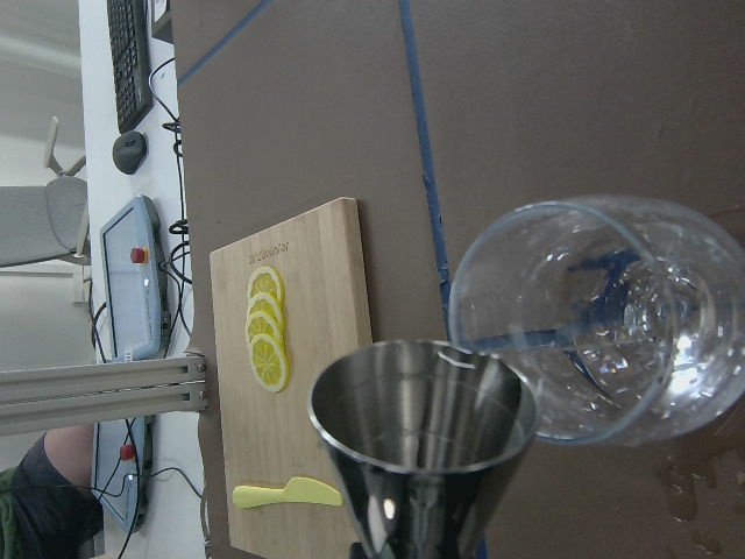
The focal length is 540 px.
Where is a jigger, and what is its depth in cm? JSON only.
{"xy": [425, 424], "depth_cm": 18.3}
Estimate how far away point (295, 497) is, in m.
0.503
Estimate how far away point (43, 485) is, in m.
1.293
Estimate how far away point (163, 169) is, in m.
0.999
